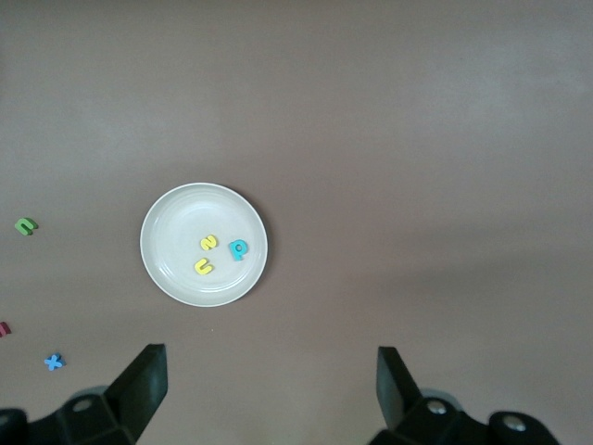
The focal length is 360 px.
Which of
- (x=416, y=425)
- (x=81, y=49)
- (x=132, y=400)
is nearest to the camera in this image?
(x=416, y=425)

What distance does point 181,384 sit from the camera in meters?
0.624

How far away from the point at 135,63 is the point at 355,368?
0.606 meters

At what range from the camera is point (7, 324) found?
0.603 m

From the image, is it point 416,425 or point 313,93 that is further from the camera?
point 313,93

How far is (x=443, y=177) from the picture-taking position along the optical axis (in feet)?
1.856

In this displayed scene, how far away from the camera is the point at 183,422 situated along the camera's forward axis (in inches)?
25.05

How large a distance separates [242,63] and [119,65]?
0.186 meters

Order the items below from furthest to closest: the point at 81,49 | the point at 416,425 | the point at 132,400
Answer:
the point at 81,49, the point at 132,400, the point at 416,425

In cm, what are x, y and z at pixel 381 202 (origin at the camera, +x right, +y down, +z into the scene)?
(13.1, -3.4, 57.2)

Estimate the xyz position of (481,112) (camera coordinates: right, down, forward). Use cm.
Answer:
(28.2, -17.2, 55.0)

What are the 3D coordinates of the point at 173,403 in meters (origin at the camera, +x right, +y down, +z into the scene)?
(-0.222, 0.318, 0.630)

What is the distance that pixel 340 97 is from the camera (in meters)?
0.545

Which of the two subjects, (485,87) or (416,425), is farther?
(485,87)

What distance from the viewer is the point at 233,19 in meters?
0.526

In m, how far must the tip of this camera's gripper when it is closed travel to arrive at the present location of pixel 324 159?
0.431

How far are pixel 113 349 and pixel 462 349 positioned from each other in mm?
601

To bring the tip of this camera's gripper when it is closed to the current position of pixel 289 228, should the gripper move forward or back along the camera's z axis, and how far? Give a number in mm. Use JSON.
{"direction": "forward", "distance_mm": 415}

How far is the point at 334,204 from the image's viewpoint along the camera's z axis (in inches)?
22.52

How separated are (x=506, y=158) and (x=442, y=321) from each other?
0.930 feet

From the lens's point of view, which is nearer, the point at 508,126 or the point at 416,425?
the point at 416,425

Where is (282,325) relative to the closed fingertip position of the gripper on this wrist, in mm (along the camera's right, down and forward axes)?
(-18, 112, 442)

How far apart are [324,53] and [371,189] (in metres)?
0.218

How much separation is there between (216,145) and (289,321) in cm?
31.1

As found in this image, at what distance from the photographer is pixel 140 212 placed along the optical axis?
57.3cm

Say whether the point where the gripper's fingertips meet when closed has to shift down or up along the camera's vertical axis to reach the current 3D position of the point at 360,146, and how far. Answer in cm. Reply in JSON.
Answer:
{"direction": "up", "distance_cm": 18.1}

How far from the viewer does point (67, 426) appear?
9.7cm
